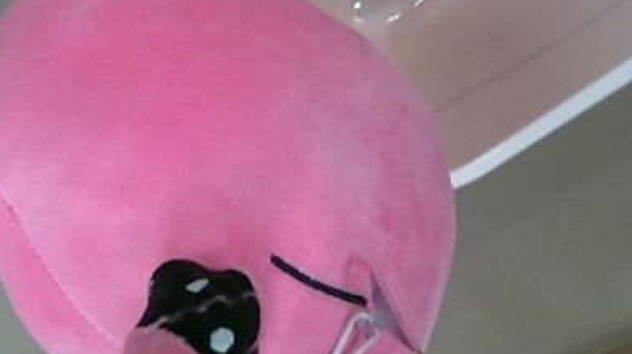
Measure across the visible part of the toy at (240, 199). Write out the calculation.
Real size ≈ 14.1 cm
Endpoints: (7, 289), (432, 125)
Size in the image = √((432 - 7)² + (289 - 125)²) = 456 px
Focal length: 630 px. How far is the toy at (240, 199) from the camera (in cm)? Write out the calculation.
Distance from the camera = focal length · real size / size in the image = 630 · 14.1 / 456 = 19.5 cm
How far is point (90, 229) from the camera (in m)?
0.168
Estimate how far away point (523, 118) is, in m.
0.307
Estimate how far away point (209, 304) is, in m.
0.125
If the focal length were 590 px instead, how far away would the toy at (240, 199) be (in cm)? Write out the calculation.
Distance from the camera = focal length · real size / size in the image = 590 · 14.1 / 456 = 18.2 cm
